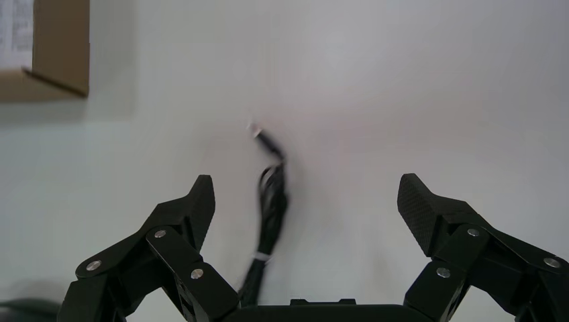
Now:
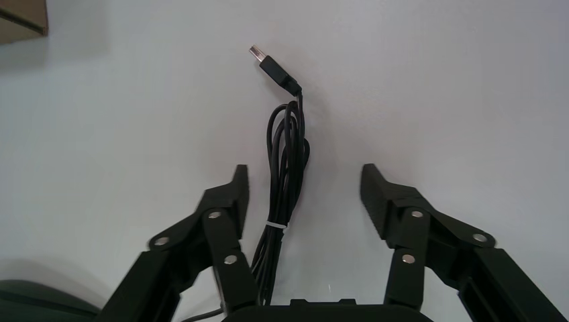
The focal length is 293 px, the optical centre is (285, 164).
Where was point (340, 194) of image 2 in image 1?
[323, 236]
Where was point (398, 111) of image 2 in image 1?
[369, 176]
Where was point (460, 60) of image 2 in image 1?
[413, 143]
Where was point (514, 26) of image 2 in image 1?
[450, 123]
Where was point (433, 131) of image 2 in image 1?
[393, 192]
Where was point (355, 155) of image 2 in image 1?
[336, 207]
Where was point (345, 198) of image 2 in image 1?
[327, 240]
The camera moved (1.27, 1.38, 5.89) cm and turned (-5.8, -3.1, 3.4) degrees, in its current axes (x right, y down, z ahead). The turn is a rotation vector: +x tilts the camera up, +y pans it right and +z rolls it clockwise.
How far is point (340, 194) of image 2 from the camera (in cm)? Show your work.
Match in image 1: (323, 236)
Lens distortion: small
With the camera's turn undone = (323, 236) rotated by (5.8, 3.1, -3.4) degrees = (342, 203)
Shift in y = 203 − 194 = 9 px, too small to triangulate
Estimated depth ≈ 19.1 cm
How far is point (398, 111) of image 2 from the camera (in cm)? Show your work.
Match in image 1: (369, 176)
Lens distortion: small
With the camera's turn undone = (369, 176) rotated by (5.8, 3.1, -3.4) degrees = (386, 141)
Shift in y = 141 − 111 = 30 px
Pixels from centre = 141 − 164 = -23 px
Depth = (focal length × move down − pixels from centre × move ahead) / shift = (293 × 1.38 − (-23) × 5.89) / 30 = (404.34 − (-135.47)) / 30 = 539.81 / 30 = 18.0 cm
